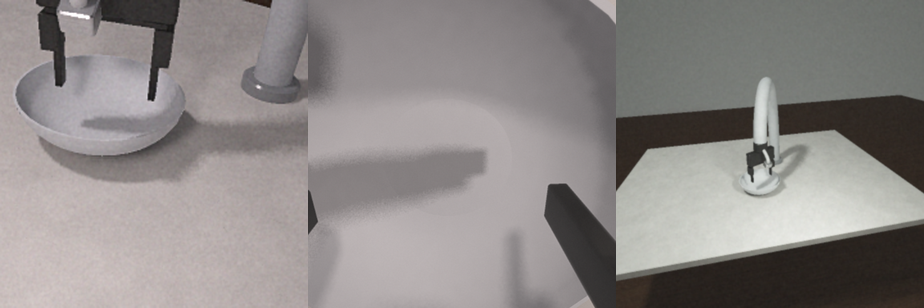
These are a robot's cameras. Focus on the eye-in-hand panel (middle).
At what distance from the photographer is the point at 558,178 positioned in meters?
0.162

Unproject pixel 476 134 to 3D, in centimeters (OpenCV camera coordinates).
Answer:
(0.8, -1.1, 15.8)

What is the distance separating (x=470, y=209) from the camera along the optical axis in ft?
0.588

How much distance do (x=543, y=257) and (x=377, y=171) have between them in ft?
0.387

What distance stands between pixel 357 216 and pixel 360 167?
3.2 centimetres

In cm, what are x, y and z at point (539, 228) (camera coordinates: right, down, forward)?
(5.0, 4.8, 17.2)

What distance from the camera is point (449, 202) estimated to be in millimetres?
177

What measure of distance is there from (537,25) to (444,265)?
15.4 cm

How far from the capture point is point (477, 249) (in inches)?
7.22

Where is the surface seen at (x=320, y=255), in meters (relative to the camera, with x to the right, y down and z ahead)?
(-0.083, 0.059, 0.153)

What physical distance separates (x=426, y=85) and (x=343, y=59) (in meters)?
0.042

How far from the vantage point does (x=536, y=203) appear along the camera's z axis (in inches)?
6.77

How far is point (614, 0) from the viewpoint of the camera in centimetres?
13.7

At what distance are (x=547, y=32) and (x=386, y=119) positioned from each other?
0.093 meters

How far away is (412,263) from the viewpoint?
0.179 meters

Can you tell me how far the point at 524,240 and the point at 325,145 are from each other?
0.445 feet

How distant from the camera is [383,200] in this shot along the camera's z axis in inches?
6.79

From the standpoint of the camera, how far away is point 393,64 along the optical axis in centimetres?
13.4
